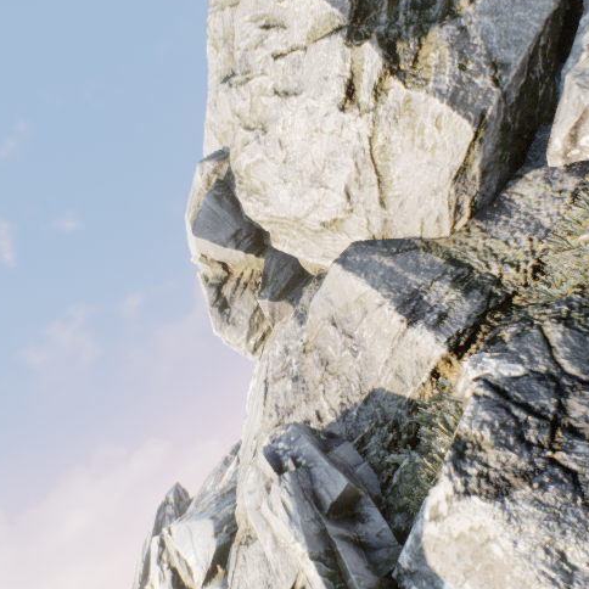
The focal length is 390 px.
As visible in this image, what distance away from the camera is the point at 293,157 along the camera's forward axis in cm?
1202

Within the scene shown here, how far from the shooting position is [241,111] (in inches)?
554

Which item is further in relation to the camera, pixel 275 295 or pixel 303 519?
pixel 275 295

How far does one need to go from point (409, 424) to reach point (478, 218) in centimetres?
468

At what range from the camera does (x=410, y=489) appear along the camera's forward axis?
663 centimetres

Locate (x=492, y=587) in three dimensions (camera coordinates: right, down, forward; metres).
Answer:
(2.24, 3.36, 4.66)

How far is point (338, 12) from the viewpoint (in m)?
9.53

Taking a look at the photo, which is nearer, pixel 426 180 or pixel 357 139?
pixel 426 180

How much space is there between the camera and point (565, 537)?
170 inches

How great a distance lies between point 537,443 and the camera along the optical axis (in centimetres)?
512

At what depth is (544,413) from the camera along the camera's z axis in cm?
531

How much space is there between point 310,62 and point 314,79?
0.43 m

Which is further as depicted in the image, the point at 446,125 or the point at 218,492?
the point at 218,492

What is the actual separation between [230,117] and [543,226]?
39.8ft

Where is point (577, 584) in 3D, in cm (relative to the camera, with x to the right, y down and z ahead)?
(274, 284, 404)

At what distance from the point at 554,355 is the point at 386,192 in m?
5.78

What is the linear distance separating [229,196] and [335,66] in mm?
8303

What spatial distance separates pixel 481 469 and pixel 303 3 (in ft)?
37.1

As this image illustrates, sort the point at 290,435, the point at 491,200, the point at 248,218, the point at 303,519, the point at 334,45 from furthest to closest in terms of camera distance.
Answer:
the point at 248,218 → the point at 334,45 → the point at 491,200 → the point at 290,435 → the point at 303,519

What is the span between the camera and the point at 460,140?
811cm

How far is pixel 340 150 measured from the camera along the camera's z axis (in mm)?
10445

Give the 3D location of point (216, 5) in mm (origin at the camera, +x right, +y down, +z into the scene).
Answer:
(-3204, -11573, 15488)

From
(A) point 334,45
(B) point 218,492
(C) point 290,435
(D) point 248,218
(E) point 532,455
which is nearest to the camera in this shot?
(E) point 532,455
